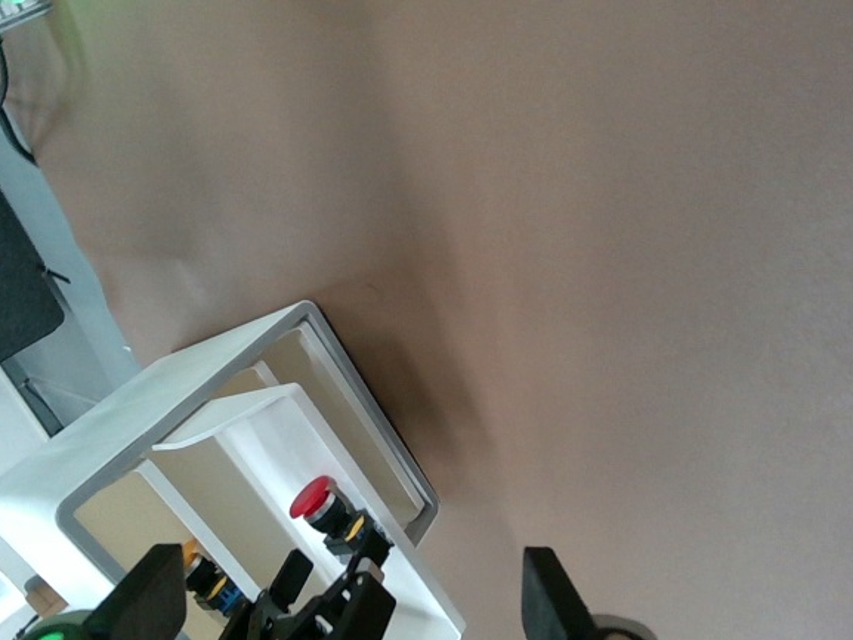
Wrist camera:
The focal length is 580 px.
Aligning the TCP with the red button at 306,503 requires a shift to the left.
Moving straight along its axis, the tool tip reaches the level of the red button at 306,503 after two hundred fifty-five millimetres.
